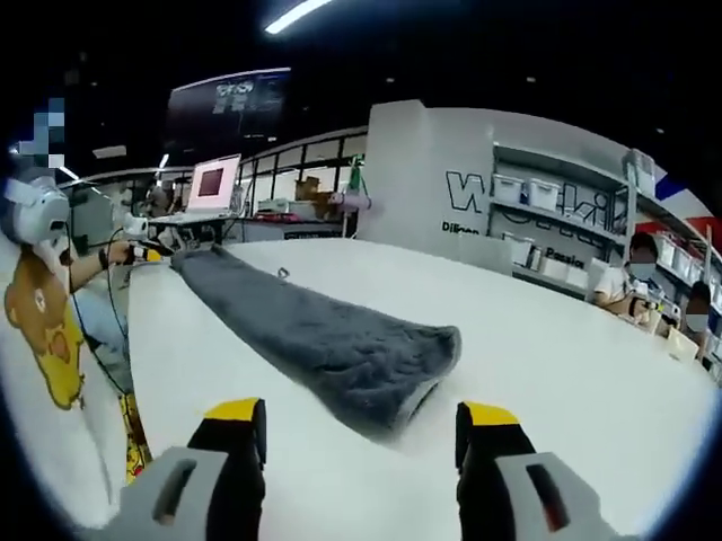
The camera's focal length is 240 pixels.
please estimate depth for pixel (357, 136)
approx. 3519 mm
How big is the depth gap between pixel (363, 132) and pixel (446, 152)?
approx. 1001 mm
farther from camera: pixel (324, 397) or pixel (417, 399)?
pixel (324, 397)
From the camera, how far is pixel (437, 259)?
approx. 1061 mm
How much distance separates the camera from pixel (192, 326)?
approx. 265 mm
